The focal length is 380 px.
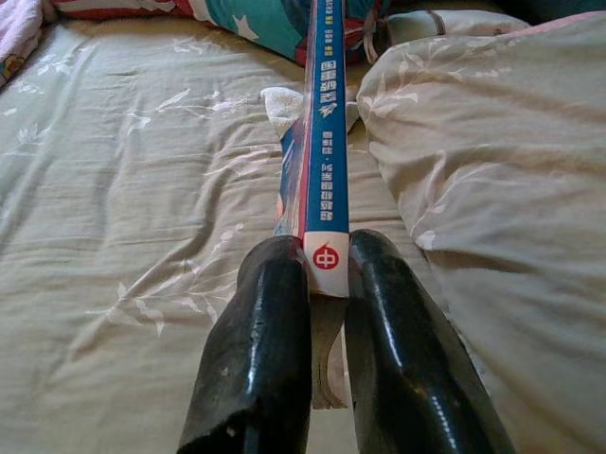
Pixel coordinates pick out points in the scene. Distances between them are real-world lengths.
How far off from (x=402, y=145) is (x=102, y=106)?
54.2cm

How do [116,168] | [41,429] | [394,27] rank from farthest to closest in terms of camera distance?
[394,27] > [116,168] > [41,429]

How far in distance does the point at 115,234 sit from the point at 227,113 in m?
0.278

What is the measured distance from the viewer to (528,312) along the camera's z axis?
0.912 ft

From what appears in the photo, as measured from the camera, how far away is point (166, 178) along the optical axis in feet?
1.815

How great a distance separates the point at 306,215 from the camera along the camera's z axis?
3.89 inches

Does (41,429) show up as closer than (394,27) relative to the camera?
Yes

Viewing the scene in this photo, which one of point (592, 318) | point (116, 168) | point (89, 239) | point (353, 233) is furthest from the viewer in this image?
point (116, 168)

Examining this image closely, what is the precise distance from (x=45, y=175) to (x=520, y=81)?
0.662m

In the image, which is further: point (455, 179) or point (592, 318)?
point (455, 179)

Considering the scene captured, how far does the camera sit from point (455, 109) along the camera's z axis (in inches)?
17.12

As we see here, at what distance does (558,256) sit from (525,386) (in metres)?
0.101

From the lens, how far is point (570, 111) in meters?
0.395

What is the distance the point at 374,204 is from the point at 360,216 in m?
0.026

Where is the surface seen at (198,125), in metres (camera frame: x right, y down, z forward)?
(-0.168, -0.166, 0.630)

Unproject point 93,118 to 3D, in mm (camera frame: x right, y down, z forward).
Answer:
(-359, -185, 657)

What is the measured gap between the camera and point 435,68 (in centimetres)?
48.1

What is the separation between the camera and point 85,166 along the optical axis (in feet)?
1.896

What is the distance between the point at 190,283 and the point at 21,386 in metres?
0.182

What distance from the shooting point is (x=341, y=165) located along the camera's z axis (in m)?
0.108

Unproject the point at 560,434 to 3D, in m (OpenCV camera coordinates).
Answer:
(0.174, 0.139, 0.249)

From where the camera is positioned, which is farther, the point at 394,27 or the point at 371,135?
the point at 394,27

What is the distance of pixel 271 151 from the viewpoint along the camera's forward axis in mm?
575
